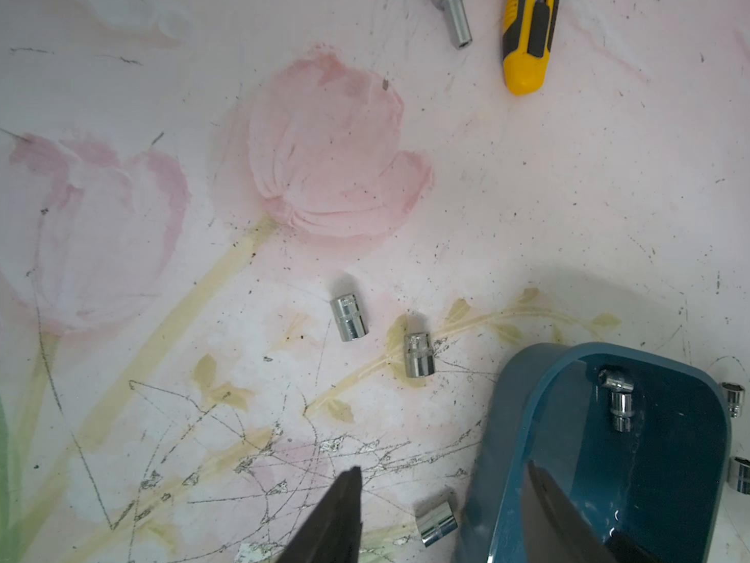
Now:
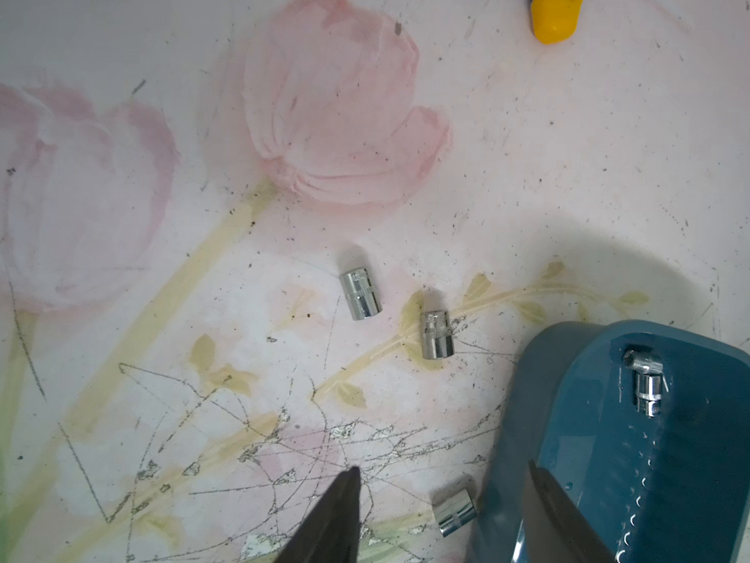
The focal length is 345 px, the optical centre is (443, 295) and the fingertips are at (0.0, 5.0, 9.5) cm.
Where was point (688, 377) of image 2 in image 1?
[657, 395]
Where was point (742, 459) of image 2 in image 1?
[708, 474]
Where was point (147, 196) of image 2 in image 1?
[161, 232]
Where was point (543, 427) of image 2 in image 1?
[520, 442]
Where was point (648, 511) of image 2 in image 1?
[625, 524]
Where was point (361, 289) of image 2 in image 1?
[350, 313]
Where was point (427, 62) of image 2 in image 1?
[411, 113]
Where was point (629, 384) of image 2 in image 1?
[604, 402]
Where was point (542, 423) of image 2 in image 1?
[519, 438]
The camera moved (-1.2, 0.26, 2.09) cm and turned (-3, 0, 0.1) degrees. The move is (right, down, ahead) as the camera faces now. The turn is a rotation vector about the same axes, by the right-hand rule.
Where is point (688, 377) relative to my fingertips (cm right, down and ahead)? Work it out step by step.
Same point in image 1: (657, 395)
Lens distortion: small
With the camera's turn undone = (657, 395) rotated by (3, 0, -0.1) degrees = (654, 375)
Parallax in x = 654 - 688 = -34 px
Pixels from centre = 654 - 443 = 211 px
Depth = (focal length * move right - pixels from centre * move ahead) / parallax = (345 * (-1.2) - 211 * 2.09) / (-34) = (-414 - 440.99) / (-34) = -854.99 / (-34) = 25.1 cm
Right of the camera ~ 17.9 cm
Down from the camera ~ 5.6 cm
Offset = (right, down, depth) - fingertips = (17.9, 5.6, 25.1) - (0.0, 5.0, 9.5) = (17.9, 0.6, 15.6) cm
Would closing now pinch that exact spot? no
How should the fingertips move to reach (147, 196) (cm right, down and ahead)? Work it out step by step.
Same point in image 1: (161, 232)
Lens distortion: small, but non-square pixels can throw off triangulation
Estimated depth ~ 17.1 cm
Right of the camera ~ -14.7 cm
Down from the camera ~ -4.6 cm
Offset = (right, down, depth) - fingertips = (-14.7, -4.6, 17.1) - (0.0, 5.0, 9.5) = (-14.7, -9.6, 7.6) cm
Would closing now pinch that exact spot? no
